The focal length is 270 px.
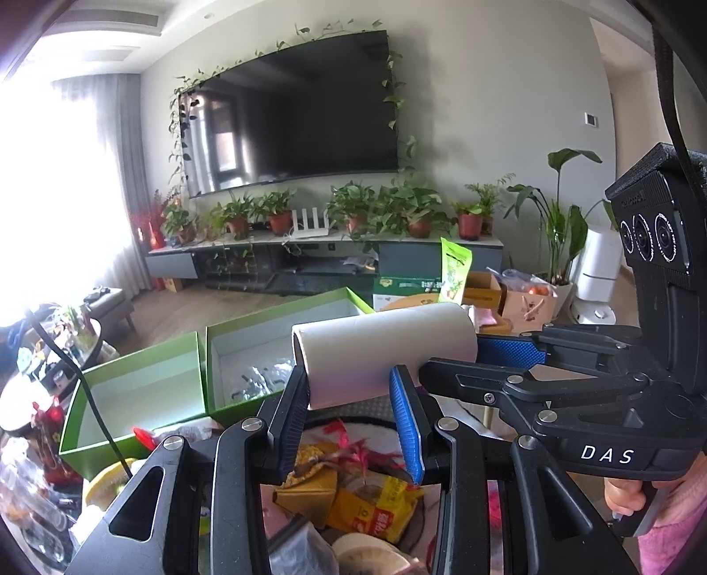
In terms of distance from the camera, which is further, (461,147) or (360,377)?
(461,147)

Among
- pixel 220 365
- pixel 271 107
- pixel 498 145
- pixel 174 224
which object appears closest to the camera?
pixel 220 365

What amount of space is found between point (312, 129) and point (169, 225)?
133.7 cm

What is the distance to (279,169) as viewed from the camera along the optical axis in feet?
5.038

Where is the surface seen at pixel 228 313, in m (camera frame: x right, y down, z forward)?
(-0.796, 0.081, 1.643)

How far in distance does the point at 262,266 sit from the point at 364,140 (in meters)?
1.007

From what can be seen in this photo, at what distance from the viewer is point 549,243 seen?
1.136m

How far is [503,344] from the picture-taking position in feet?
0.436

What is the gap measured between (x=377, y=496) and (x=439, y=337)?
18.3 centimetres

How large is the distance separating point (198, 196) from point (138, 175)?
89.0 cm

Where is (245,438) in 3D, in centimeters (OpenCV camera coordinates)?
(-3.1, 4.0, 6.8)

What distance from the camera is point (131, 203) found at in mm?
1804

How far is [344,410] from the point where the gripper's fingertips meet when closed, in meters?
0.237

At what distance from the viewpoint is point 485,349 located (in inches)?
5.51

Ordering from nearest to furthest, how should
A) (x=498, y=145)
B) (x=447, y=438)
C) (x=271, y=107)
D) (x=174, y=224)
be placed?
(x=447, y=438)
(x=498, y=145)
(x=271, y=107)
(x=174, y=224)

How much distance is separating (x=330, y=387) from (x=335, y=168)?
1.573 m

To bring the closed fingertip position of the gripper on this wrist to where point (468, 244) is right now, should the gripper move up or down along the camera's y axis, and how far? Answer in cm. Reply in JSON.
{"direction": "up", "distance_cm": 32.3}

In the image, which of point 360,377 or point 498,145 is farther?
point 498,145

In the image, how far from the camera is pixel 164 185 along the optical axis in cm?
182.9

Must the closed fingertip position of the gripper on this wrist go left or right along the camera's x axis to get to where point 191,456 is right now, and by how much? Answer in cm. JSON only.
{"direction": "left", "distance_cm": 4.8}

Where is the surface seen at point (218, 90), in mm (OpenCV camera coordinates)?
(-939, -1493, 1324)

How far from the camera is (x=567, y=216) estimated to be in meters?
1.206

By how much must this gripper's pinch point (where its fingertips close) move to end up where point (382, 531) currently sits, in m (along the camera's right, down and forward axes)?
(0.028, 0.171, 0.047)

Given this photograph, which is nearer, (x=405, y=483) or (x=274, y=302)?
(x=405, y=483)

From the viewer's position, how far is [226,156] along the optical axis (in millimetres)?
1580

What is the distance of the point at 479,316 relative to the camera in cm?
68.2

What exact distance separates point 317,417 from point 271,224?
1.506 m
